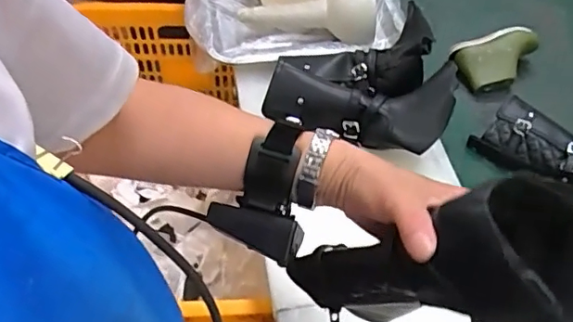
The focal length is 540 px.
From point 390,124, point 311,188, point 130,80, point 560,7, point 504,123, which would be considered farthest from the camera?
point 560,7

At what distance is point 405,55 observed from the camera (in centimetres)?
64.6

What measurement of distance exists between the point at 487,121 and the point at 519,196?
0.483 metres

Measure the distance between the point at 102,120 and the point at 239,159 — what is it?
0.106 meters

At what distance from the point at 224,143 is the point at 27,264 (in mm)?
225

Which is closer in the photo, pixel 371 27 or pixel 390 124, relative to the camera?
pixel 390 124

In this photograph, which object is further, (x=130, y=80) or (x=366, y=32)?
(x=366, y=32)

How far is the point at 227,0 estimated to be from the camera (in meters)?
0.811

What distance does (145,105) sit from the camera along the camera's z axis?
0.394 meters

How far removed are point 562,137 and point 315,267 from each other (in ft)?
1.523

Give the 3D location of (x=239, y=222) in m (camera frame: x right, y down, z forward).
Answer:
(-0.035, 0.046, 0.402)

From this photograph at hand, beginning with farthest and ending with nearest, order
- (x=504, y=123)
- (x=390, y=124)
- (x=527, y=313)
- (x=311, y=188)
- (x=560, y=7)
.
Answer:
(x=560, y=7) → (x=504, y=123) → (x=390, y=124) → (x=311, y=188) → (x=527, y=313)

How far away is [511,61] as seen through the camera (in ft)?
2.677

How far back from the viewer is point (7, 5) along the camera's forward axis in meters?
0.246

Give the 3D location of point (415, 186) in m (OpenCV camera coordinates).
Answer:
(0.084, 0.016, 0.343)

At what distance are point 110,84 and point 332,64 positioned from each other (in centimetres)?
40.9

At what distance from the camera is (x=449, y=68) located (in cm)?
59.1

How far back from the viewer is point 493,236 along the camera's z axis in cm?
27.5

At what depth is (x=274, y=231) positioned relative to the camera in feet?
1.305

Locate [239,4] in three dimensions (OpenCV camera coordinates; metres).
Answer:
(-0.070, -0.235, 0.810)

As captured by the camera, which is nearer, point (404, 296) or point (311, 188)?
point (404, 296)

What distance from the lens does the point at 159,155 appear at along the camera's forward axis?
0.407 m

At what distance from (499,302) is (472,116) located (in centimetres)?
52.6
